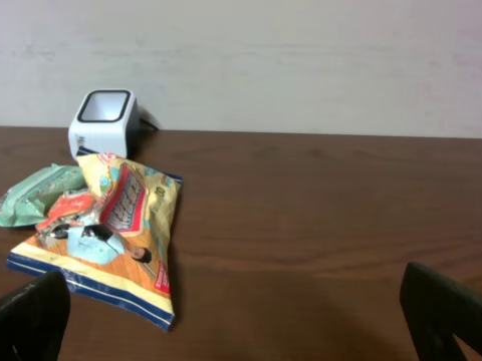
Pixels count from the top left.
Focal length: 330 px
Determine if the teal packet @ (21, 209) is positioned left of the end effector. Yep.
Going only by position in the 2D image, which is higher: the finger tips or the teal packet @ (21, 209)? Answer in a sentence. In the 2D image, the teal packet @ (21, 209) appears higher than the finger tips.
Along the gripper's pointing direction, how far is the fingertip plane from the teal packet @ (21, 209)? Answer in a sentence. Moving straight along its axis, the tool tip reaches the level of the teal packet @ (21, 209) after 23.0cm.
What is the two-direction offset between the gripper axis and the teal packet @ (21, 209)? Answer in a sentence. The alignment correction needed for the teal packet @ (21, 209) in the end effector's frame is 22.5cm left and 10.3cm down.
